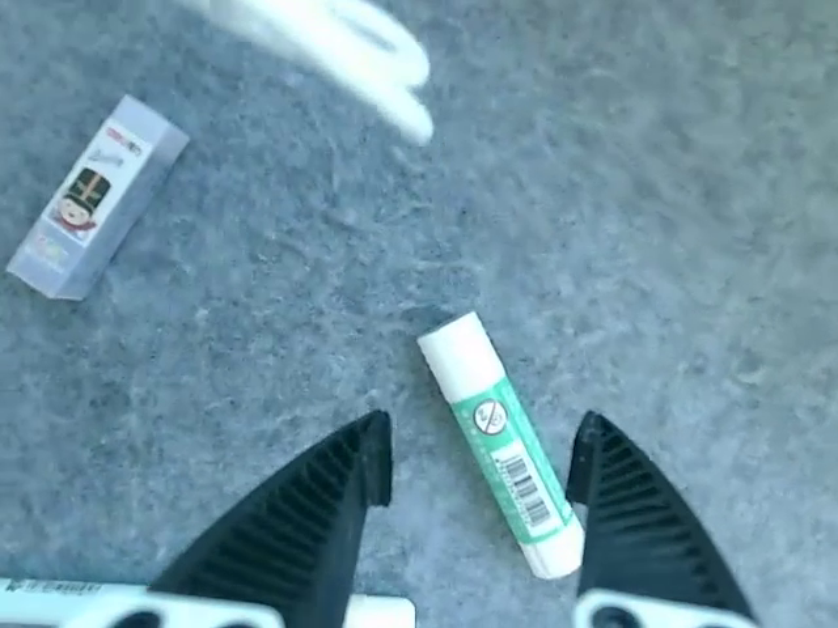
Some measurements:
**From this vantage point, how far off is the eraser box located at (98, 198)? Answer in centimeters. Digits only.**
16.8

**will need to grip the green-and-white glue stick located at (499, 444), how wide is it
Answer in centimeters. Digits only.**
1.9

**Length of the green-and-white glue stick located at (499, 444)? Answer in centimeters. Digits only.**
8.2

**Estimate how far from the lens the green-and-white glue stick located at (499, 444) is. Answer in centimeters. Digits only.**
17.2

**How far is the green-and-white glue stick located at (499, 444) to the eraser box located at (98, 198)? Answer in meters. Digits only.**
0.134

